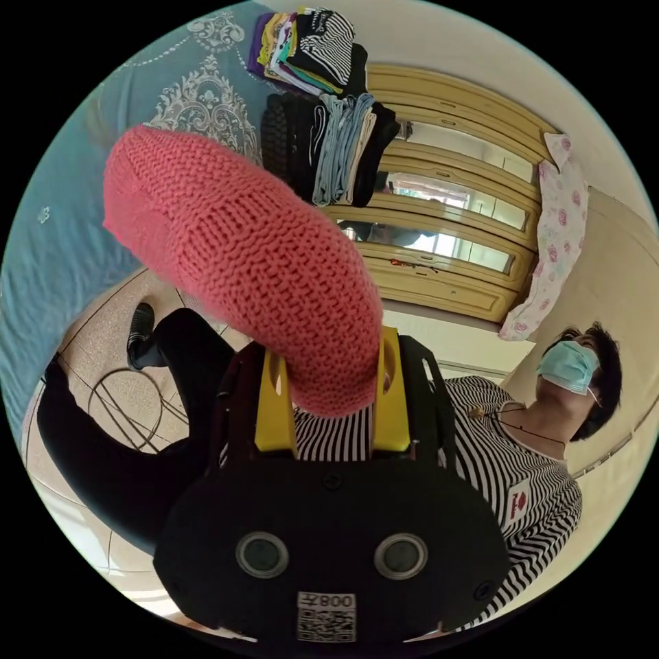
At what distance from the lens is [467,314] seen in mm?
1528

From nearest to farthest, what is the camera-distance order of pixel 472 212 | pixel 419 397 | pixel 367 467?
pixel 367 467
pixel 419 397
pixel 472 212

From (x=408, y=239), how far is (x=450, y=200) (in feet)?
1.43

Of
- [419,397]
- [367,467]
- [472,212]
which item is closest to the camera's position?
[367,467]

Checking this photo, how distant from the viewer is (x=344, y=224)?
137.7 cm

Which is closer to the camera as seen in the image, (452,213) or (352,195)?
(352,195)

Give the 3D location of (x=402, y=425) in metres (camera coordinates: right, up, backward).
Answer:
(0.027, -0.035, -0.067)

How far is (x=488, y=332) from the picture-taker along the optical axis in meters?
1.50

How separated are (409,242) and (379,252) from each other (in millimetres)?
239

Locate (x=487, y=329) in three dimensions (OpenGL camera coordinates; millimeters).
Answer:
(1476, 58, -1487)

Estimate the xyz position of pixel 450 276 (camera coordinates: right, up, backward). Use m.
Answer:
(0.943, 0.469, -1.332)

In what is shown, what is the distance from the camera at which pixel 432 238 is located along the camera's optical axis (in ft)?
3.92

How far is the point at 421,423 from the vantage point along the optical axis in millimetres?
67

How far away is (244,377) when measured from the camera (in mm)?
86

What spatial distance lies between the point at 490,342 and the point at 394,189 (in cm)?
167.9

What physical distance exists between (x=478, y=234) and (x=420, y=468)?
162.2cm

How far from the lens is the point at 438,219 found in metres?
1.08

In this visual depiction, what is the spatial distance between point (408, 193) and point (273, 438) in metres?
1.49

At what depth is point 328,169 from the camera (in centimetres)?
46.3

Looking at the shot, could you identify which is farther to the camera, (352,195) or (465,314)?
(465,314)

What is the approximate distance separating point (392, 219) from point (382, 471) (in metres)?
1.50

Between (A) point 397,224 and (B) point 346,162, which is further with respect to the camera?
(A) point 397,224

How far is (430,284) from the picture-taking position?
145.1 cm
